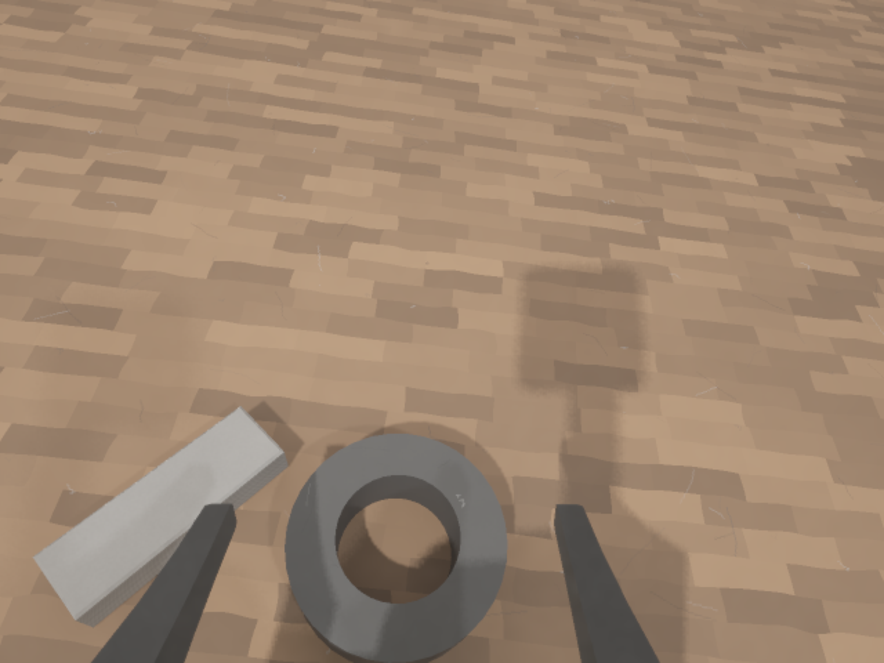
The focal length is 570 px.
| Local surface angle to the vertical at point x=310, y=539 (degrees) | 90 |
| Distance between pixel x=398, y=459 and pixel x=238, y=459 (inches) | 1.8 |
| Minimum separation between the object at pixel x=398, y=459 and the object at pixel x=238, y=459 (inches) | 0.5 |
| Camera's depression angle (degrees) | 54 |
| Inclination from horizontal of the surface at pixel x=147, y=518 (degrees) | 0 |
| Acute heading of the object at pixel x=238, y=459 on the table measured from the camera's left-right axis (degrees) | 47 |
